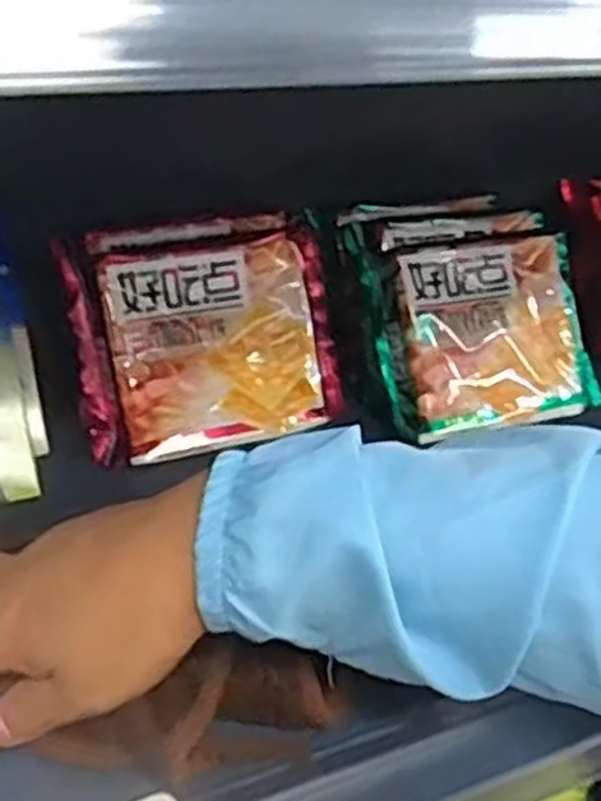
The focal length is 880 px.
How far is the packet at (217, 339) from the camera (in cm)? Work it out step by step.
Edge pixels: (77, 355), (328, 312)
Real size ≈ 15.4 cm
Size in pixels = √((328 − 77)² + (355 − 312)²) = 255 px
Depth = focal length × real size ÷ size in pixels = 880 × 15.4 ÷ 255 = 53.1 cm
